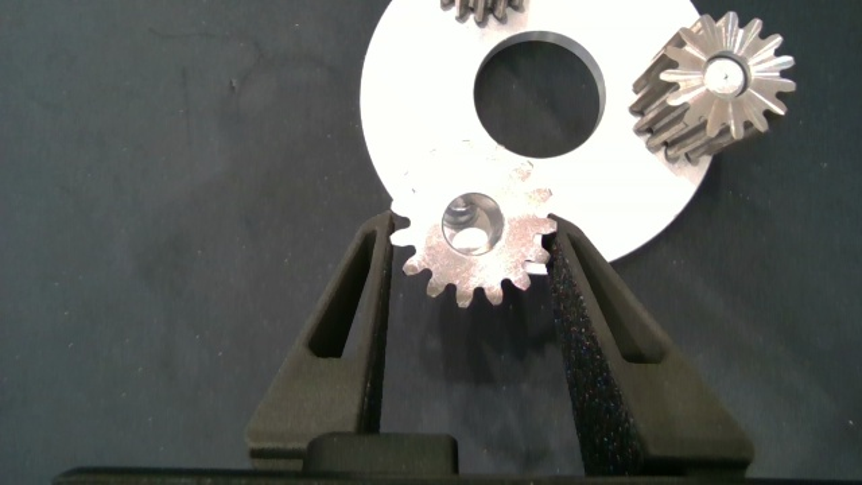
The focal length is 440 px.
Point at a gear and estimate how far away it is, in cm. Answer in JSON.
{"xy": [707, 88], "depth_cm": 14.5}
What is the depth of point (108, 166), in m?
0.18
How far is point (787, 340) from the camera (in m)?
0.17
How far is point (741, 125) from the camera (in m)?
0.14
